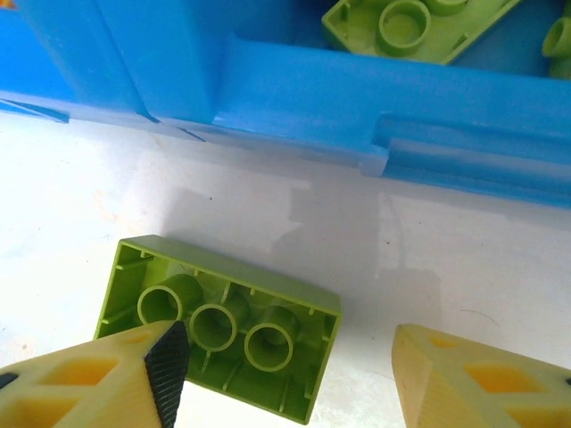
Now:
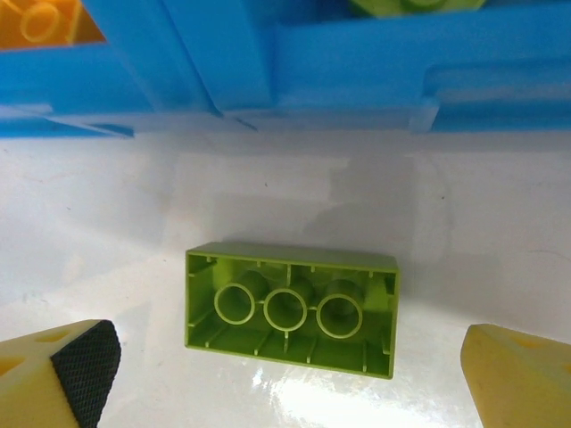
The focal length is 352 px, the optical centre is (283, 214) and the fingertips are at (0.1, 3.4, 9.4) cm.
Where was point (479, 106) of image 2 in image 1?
[433, 161]
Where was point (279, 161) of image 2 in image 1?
[232, 174]
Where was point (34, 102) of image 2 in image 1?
out of view
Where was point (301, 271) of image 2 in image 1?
[240, 289]
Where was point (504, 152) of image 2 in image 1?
[454, 208]
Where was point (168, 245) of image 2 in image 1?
[99, 237]
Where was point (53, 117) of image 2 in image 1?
out of view
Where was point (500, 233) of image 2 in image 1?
[440, 287]
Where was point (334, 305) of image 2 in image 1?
[266, 333]
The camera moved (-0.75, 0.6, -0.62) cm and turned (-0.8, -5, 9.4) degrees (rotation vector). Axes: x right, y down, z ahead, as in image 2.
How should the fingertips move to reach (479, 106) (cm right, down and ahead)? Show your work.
In image 1: (433, 161)
Lens distortion: small
With the camera's turn undone = (433, 161) rotated by (0.8, 5, -9.4) degrees = (459, 126)
Disparity in x = 459 − 479 = -20 px
Pixels from centre = 459 − 283 = 176 px
Depth = (focal length × move right − pixels from centre × move ahead) / disparity = (352 × (-0.75) − 176 × (-0.62)) / (-20) = (-264 − (-109.12)) / (-20) = -154.88 / (-20) = 7.7 cm
Right of the camera = (x − centre x) × depth / focal length = (479 − 283) × 7.7 / 352 = 4.3 cm
Down from the camera = (y − centre y) × depth / focal length = (106 − 214) × 7.7 / 352 = -2.4 cm
Offset = (right, down, depth) − fingertips = (4.3, -2.4, 7.7) − (0.1, 3.4, 9.4) = (4.2, -5.8, -1.7) cm
Between the fingers? no
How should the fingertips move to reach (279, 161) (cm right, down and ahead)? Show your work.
In image 1: (232, 174)
Lens distortion: small
With the camera's turn undone = (232, 174) rotated by (0.8, 5, -9.4) degrees = (257, 176)
Disparity in x = 257 − 279 = -22 px
Pixels from centre = 257 − 283 = -26 px
Depth = (focal length × move right − pixels from centre × move ahead) / disparity = (352 × (-0.75) − (-26) × (-0.62)) / (-22) = (-264 − 16.12) / (-22) = -280.12 / (-22) = 12.7 cm
Right of the camera = (x − centre x) × depth / focal length = (279 − 283) × 12.7 / 352 = -0.1 cm
Down from the camera = (y − centre y) × depth / focal length = (161 − 214) × 12.7 / 352 = -1.9 cm
Offset = (right, down, depth) − fingertips = (-0.1, -1.9, 12.7) − (0.1, 3.4, 9.4) = (-0.2, -5.3, 3.3) cm
Between the fingers? no
